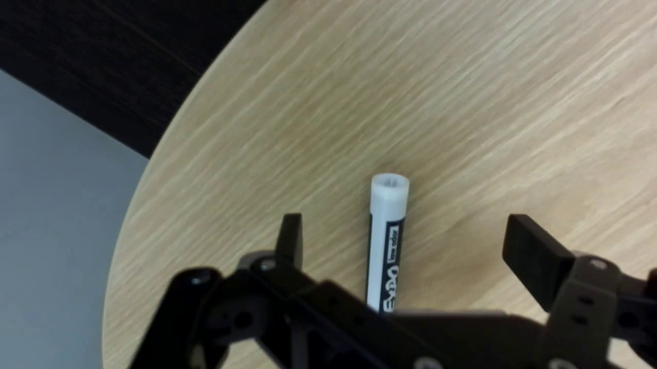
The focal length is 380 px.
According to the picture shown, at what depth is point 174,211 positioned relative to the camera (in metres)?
0.201

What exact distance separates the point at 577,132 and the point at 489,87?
0.167 ft

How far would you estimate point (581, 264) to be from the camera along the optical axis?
116mm

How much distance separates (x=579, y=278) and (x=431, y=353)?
6.0 centimetres

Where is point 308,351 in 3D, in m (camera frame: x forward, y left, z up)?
(0.099, 0.006, -0.043)

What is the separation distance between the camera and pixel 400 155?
0.189 m

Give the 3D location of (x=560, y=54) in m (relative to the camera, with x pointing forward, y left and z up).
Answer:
(0.169, -0.103, 0.059)

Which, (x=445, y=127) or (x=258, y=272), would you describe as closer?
(x=258, y=272)

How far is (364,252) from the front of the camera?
213mm

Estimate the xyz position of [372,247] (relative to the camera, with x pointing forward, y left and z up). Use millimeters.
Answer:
(195, -21, -32)

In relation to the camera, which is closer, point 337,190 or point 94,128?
point 337,190

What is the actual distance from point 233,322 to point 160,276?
0.426 feet

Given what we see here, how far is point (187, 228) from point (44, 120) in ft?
2.476

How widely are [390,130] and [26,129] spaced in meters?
0.801

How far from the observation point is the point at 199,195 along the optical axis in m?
0.197

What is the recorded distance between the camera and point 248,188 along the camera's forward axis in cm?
19.6

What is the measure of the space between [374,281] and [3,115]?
2.692ft

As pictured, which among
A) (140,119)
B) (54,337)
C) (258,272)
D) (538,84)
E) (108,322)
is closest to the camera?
(258,272)

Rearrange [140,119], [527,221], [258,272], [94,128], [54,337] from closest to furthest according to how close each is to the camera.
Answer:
[258,272]
[527,221]
[54,337]
[94,128]
[140,119]

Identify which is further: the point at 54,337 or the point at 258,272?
the point at 54,337

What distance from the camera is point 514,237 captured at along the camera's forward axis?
0.499 feet

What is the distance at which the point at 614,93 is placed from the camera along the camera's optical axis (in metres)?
0.176

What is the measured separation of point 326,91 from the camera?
0.175 m
